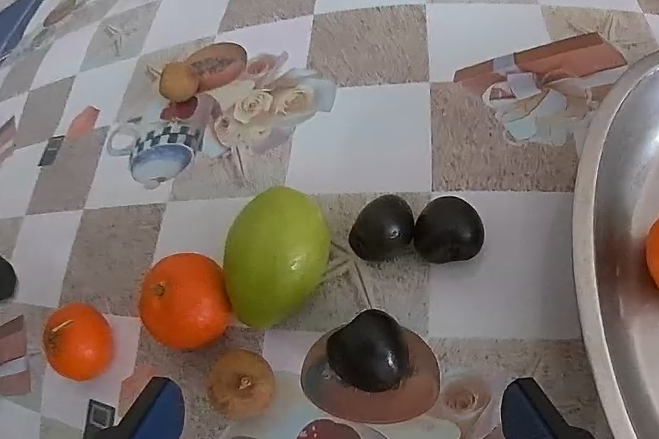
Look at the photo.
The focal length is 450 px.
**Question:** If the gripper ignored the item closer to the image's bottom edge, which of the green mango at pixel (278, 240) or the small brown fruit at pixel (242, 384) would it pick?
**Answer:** the green mango

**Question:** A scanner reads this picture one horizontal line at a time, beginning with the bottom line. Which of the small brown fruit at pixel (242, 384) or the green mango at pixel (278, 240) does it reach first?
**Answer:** the small brown fruit

